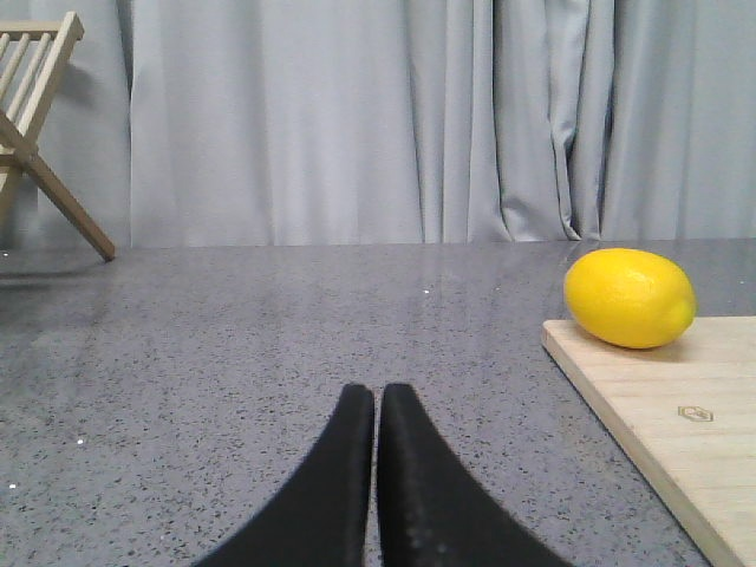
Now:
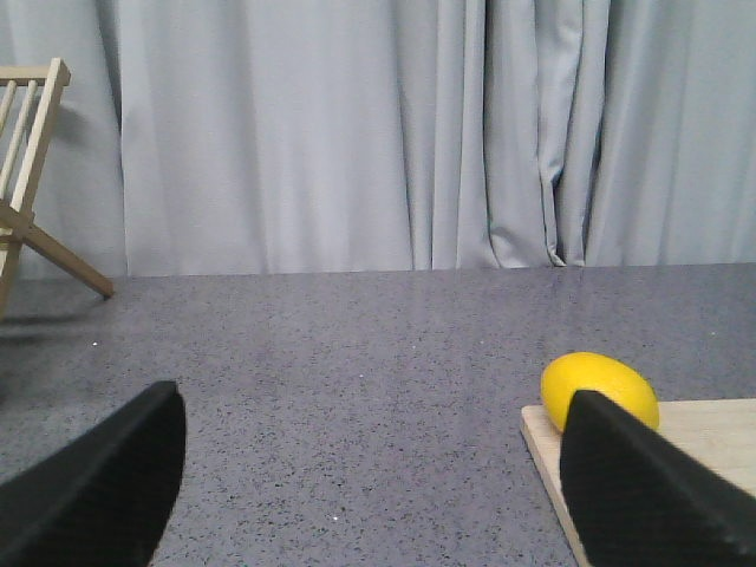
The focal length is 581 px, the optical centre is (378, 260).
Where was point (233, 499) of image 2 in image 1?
[231, 394]
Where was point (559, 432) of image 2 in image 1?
[586, 334]
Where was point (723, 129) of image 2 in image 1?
[735, 99]
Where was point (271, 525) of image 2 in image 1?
[272, 413]
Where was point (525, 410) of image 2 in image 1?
[547, 323]
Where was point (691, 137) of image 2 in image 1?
[703, 108]
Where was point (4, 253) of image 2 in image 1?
[4, 175]
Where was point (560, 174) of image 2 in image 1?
[573, 139]
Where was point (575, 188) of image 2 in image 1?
[589, 154]
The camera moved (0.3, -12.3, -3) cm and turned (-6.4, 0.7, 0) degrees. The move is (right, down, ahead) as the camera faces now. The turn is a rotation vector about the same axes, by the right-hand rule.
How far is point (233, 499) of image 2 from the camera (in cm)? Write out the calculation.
In image 1: (231, 394)
Lens distortion: small
Corrected for the turn = (231, 394) rotated by (6.4, -0.7, 0) degrees = (226, 327)
Parallax in y = 327 - 499 = -172 px
Pixels from centre = 327 - 260 = 67 px
Depth = (focal length * move down - pixels from centre * move ahead) / parallax = (581 * (-12.3) - 67 * (-3)) / (-172) = (-7146.3 - (-201)) / (-172) = -6945.3 / (-172) = 40.4 cm
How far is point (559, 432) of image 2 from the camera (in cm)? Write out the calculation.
In image 1: (586, 334)
Lens distortion: small
Corrected for the turn = (586, 334) rotated by (6.4, -0.7, 0) degrees = (576, 269)
Parallax in y = 269 - 432 = -163 px
Pixels from centre = 269 - 260 = 9 px
Depth = (focal length * move down - pixels from centre * move ahead) / parallax = (581 * (-12.3) - 9 * (-3)) / (-163) = (-7146.3 - (-27)) / (-163) = -7119.3 / (-163) = 43.7 cm
